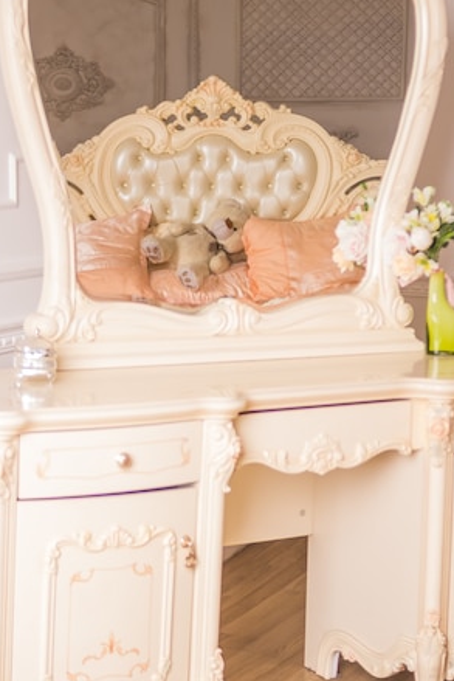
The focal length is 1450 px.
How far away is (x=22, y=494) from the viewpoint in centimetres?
264

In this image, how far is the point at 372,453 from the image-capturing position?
10.1 feet

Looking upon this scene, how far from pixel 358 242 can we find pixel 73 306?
0.74 m

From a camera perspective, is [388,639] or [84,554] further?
[388,639]

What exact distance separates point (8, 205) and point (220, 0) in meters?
0.66

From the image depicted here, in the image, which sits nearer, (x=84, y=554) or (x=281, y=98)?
(x=84, y=554)

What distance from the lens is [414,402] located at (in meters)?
3.15

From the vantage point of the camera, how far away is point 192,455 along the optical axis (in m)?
2.81

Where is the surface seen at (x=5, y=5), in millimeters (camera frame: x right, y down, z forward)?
(-443, -669, 2883)

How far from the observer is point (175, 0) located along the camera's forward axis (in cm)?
310

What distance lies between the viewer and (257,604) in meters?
3.93

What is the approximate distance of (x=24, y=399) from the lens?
2.69 meters

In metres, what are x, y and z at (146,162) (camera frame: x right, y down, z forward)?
(-0.18, -0.39, 3.15)

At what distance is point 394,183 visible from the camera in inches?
135

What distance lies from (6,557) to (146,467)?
1.02 feet

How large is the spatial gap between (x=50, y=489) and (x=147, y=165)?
835mm

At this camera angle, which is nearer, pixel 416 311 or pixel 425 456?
pixel 425 456

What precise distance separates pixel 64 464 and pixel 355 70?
1.30m

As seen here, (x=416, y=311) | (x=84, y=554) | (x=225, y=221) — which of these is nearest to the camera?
(x=84, y=554)

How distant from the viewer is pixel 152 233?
3.15 m

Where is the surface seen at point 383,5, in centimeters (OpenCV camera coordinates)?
(37, -79, 340)

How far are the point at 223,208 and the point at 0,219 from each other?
51 cm

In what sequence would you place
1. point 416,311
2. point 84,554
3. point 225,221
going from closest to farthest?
1. point 84,554
2. point 225,221
3. point 416,311
